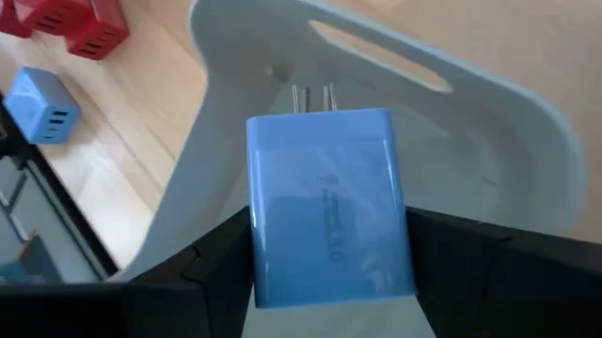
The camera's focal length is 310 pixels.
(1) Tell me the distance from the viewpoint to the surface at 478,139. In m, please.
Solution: 0.150m
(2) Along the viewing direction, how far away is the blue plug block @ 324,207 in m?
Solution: 0.085m
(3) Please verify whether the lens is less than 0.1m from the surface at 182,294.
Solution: yes
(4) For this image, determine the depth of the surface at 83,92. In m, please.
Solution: 0.278m
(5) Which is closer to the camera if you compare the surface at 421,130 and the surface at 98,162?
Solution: the surface at 421,130
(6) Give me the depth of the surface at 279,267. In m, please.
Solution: 0.081m
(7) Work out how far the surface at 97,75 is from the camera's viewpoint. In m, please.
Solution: 0.269m
